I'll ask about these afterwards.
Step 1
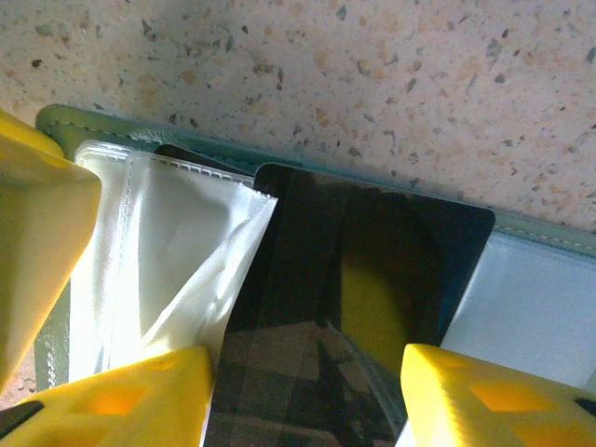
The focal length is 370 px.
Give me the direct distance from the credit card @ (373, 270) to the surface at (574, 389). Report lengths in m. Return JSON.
{"answer_m": 0.043}
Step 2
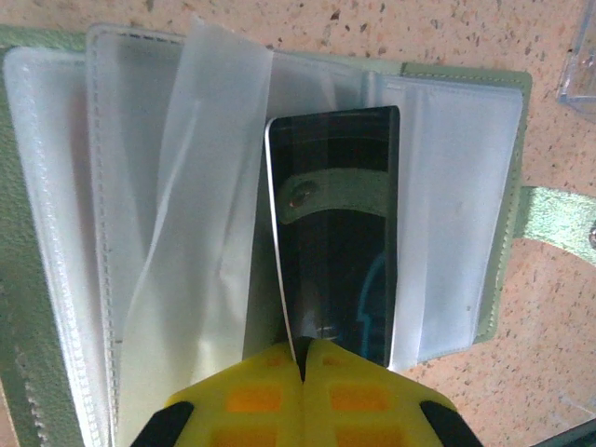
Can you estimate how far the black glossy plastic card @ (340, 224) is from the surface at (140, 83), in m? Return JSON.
{"answer_m": 0.054}
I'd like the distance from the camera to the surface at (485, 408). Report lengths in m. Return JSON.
{"answer_m": 0.180}
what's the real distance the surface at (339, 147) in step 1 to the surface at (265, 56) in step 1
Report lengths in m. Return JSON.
{"answer_m": 0.025}
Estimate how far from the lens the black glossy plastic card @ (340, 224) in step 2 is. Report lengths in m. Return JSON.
{"answer_m": 0.093}
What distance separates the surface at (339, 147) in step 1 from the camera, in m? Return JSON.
{"answer_m": 0.084}
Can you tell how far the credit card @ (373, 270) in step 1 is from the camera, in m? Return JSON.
{"answer_m": 0.084}
